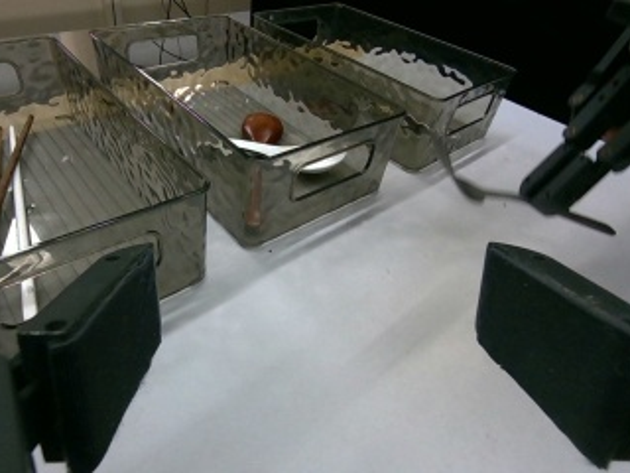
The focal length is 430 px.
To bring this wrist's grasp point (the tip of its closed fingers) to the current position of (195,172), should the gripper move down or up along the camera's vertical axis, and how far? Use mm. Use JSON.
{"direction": "up", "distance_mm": 44}

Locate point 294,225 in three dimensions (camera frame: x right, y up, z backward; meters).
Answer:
(-0.016, 0.008, -0.326)

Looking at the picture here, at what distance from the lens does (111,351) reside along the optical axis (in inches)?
2.80

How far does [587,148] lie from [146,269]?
0.284 meters

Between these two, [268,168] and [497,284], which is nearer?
[497,284]

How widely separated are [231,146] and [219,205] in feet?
0.191

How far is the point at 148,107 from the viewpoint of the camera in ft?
1.118

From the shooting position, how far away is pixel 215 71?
494 mm

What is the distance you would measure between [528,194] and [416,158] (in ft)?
0.479

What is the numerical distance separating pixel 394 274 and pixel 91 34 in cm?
34.5

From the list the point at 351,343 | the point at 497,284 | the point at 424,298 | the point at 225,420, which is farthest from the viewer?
the point at 424,298

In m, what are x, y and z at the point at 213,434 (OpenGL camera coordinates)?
(-0.051, -0.099, -0.209)

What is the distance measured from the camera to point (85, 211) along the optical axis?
1.000ft

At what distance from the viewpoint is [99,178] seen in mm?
336

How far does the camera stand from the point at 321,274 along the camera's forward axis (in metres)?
0.303

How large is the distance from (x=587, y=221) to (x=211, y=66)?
0.420 m

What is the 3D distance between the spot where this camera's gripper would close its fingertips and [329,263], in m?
0.200

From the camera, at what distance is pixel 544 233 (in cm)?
38.5

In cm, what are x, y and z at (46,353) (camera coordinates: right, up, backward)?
(-3.8, -1.7, -5.8)

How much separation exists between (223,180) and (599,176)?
0.233 metres

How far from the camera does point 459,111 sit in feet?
1.369

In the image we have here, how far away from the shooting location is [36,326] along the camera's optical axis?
61 mm

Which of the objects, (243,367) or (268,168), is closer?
(243,367)

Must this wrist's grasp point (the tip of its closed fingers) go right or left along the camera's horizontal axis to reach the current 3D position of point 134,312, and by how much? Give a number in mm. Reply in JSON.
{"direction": "left", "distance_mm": 37}

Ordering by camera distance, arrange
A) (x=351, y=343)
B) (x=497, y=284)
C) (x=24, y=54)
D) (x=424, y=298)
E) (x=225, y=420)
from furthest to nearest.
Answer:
(x=24, y=54)
(x=424, y=298)
(x=351, y=343)
(x=225, y=420)
(x=497, y=284)

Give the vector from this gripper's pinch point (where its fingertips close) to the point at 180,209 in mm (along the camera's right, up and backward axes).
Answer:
(-74, 22, -112)
